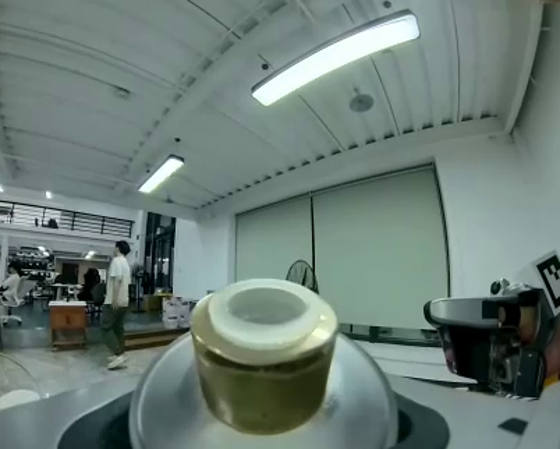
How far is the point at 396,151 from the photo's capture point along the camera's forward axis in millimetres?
2519

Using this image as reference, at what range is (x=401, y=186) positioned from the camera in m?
2.679

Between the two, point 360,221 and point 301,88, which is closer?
point 301,88

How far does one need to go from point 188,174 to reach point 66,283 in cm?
369.0

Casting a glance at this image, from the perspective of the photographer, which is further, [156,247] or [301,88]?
[156,247]

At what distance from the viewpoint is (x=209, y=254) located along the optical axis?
4.448 m

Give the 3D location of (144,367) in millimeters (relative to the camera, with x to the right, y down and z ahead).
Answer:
(-1810, 1864, 2052)

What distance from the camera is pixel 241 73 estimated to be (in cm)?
169.3

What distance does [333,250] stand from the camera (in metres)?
3.062

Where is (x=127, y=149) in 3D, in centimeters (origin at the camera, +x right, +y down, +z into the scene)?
(-204.2, -111.1, 246.4)

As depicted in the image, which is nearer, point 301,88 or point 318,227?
point 301,88

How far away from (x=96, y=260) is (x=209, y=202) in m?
5.145

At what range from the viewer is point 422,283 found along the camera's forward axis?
2268 mm

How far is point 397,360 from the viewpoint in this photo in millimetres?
1993

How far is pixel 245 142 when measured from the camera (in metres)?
2.684

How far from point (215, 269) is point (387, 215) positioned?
3360mm

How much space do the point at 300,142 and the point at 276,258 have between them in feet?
6.210

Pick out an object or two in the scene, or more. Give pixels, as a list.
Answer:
- container [262, 398]
